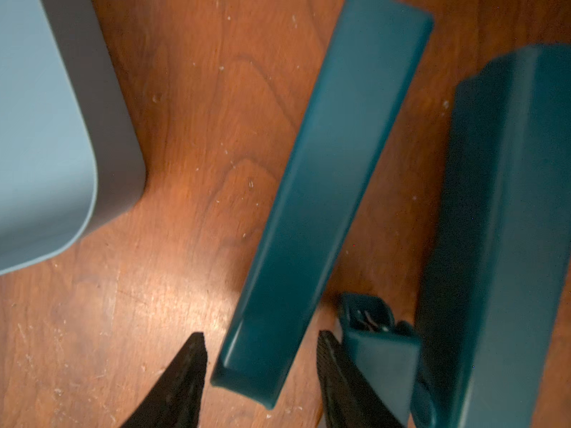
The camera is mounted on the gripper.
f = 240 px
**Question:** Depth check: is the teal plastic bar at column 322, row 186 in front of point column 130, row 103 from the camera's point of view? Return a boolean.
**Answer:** True

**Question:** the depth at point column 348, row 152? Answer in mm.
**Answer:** 80 mm.

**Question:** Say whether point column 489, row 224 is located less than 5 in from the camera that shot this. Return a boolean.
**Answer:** True

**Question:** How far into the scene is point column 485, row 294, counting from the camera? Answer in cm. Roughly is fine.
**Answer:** 8 cm.

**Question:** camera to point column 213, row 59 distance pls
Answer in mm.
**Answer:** 103 mm.

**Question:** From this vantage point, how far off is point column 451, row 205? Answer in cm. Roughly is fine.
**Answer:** 10 cm.

